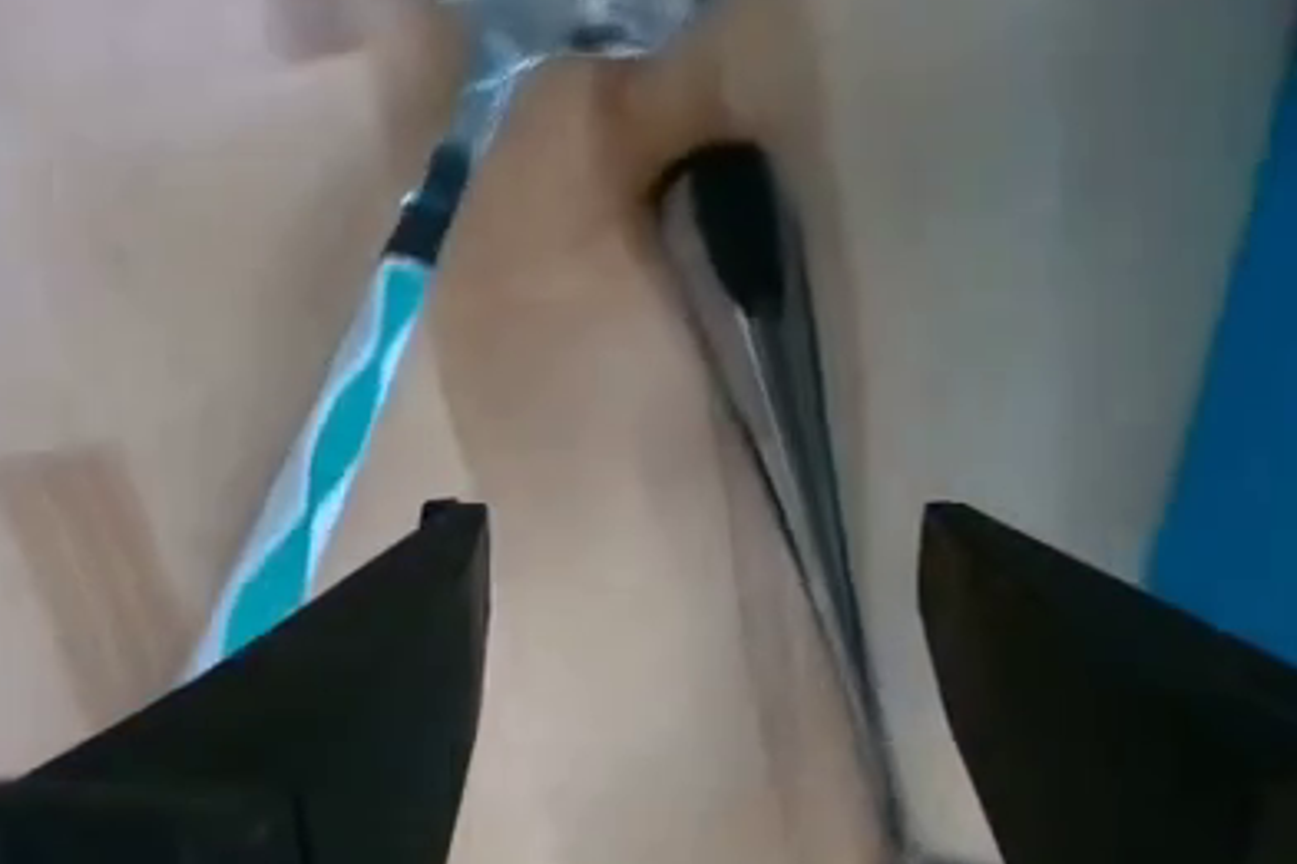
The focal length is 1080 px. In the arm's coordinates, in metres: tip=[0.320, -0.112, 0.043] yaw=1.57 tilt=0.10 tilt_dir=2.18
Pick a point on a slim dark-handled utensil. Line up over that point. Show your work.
Slim dark-handled utensil: pixel (785, 501)
Going straight down, the gripper lands at: (677, 408)
Error right in the picture: about 0.016 m
Error up in the picture: about -0.015 m
Picture right, in the arm's axes = (cos(yaw), sin(yaw)) = (cos(1.57), sin(1.57)) = (0.001, 1.000)
Picture up, in the arm's axes = (-sin(yaw), cos(yaw)) = (-1.000, 0.001)
Move = error right * picture right + error up * picture up = 0.016 * (0.001, 1.000) + (-0.015) * (-1.000, 0.001) = (0.015, 0.016) m
Goal = tip + move = (0.320, -0.112) + (0.015, 0.016) = (0.335, -0.096) m
Distance to move = sqrt(0.015^2 + 0.016^2) = 0.022 m
Lined up already (within 0.02 m)? 0.022 >= 0.02, so no
